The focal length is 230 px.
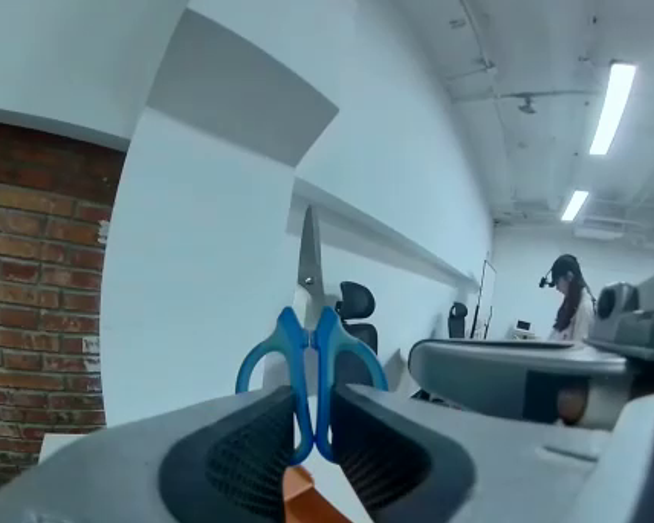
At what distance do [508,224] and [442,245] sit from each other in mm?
3867

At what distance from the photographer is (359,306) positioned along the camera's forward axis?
1.038m

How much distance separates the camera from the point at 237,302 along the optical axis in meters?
0.546

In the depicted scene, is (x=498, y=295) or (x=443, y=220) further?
(x=498, y=295)

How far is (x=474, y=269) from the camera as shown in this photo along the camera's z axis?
117.34 inches

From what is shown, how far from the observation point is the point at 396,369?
1748 mm

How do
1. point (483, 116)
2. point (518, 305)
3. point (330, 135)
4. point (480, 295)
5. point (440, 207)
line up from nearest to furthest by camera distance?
point (330, 135) < point (440, 207) < point (483, 116) < point (480, 295) < point (518, 305)

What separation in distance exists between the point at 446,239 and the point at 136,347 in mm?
2043

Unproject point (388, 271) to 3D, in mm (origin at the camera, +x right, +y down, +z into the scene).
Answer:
(394, 61, 1445)

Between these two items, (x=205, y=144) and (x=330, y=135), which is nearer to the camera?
(x=205, y=144)

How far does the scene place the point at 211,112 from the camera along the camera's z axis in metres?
0.427

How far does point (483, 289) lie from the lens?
2694 mm

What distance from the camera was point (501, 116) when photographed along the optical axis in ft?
6.089

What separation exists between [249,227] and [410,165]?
105.9 centimetres

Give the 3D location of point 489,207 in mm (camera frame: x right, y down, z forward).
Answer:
(3060, -1056, 3854)

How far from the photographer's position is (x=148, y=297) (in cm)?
39.7

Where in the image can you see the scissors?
(310,349)

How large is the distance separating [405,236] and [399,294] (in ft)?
1.692
